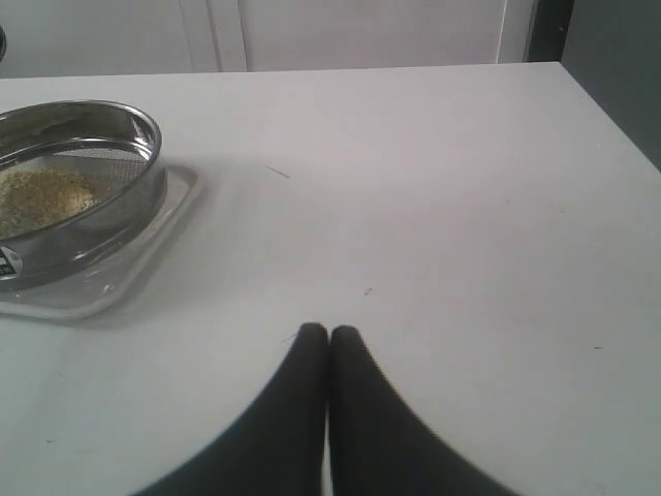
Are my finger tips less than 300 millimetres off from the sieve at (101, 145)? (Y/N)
N
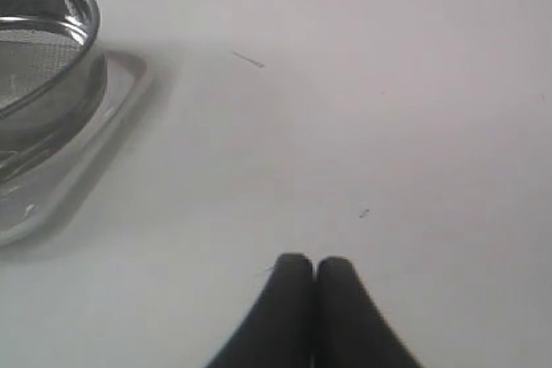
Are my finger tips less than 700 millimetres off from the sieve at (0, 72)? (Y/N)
Y
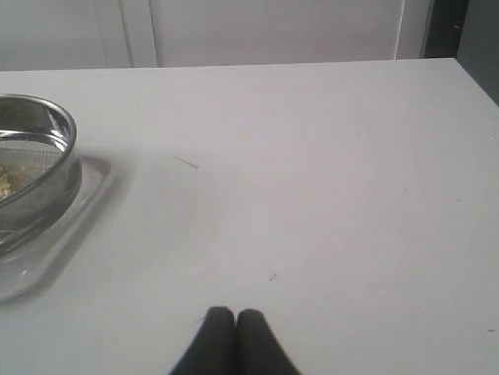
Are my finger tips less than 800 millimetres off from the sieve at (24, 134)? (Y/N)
Y
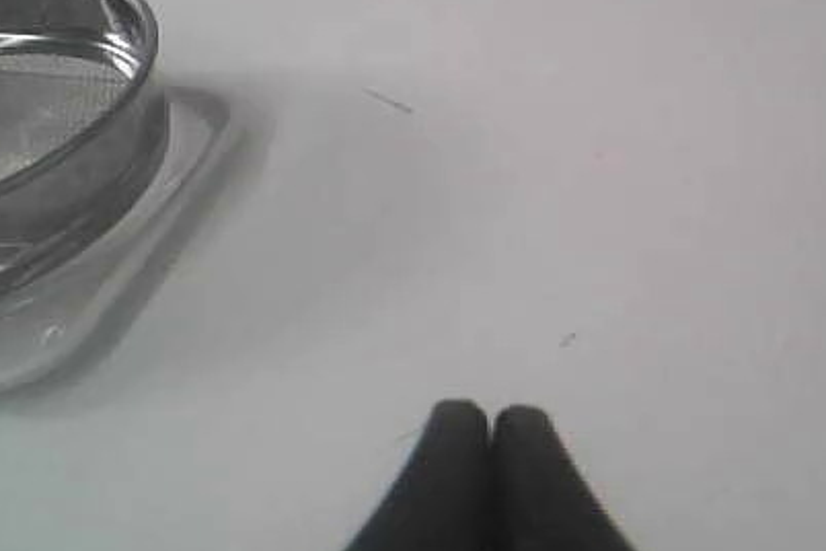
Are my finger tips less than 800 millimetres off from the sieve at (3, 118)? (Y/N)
Y
